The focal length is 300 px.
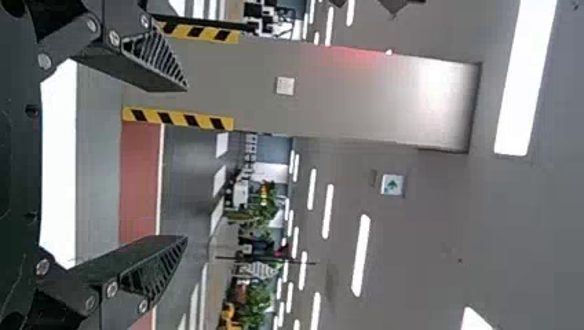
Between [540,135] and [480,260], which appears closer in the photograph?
[540,135]

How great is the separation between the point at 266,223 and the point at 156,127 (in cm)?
706.7

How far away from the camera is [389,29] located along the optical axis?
4.24 metres

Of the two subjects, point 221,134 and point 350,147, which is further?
point 221,134

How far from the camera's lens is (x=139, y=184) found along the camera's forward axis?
2688 mm

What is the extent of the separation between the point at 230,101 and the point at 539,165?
80.05 inches

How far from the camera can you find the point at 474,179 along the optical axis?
90.46 inches

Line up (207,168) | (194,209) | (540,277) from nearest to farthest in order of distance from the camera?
(540,277) → (194,209) → (207,168)

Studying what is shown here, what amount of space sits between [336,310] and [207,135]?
4.04 metres

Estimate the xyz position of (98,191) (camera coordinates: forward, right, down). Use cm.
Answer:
(191.9, -125.8, 18.2)

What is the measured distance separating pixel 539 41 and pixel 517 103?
38.2cm

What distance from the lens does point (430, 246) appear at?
110.15 inches

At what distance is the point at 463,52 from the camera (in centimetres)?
255.9

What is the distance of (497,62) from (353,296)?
3.89 metres

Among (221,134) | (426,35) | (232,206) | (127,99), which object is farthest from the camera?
(232,206)

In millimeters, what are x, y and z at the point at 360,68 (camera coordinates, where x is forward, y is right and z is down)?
(2250, 512, -727)

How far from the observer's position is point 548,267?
1660mm

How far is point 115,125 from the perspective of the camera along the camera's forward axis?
2.06 m

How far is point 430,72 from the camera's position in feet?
7.53

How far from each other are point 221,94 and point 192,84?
21.6cm

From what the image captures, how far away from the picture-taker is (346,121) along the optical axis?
7.481 feet

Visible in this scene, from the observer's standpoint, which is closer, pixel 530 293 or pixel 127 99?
pixel 530 293

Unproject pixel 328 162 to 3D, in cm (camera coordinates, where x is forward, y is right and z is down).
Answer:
(735.0, 88.7, -2.3)
